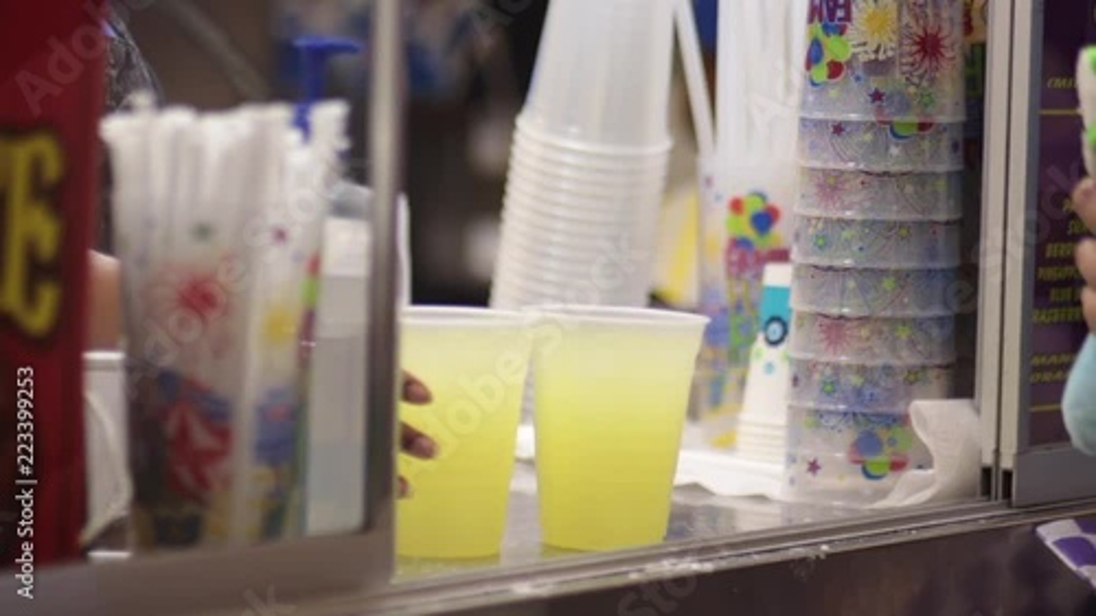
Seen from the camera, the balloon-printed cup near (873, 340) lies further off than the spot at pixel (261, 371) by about 36 cm.
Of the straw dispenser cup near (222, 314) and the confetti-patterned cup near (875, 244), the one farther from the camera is the confetti-patterned cup.
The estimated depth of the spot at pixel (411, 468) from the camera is 135 cm.
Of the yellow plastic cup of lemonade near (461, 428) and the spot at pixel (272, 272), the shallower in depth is the spot at pixel (272, 272).
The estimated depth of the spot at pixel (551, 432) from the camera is 140 cm.
